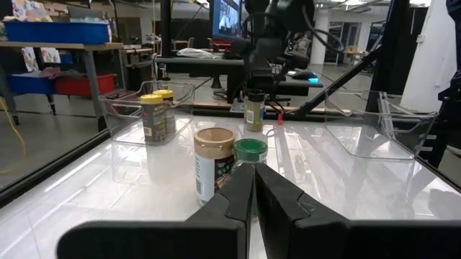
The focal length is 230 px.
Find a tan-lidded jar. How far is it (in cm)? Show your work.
Position in the image: (213, 139)
Edges: (195, 166), (232, 164)
Size in pixels = √((232 - 195)² + (166 - 164)²) = 37 px
True size ≈ 5.0 cm
Depth = focal length · true size / size in pixels = 230 · 5.0 / 37 = 31.1 cm
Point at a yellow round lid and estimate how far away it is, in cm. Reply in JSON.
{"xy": [166, 93], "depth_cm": 57.1}
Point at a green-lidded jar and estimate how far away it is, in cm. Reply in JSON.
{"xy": [250, 147], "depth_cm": 29.0}
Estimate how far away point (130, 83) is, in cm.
375.3
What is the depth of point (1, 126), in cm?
294.0
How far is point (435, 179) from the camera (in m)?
0.447
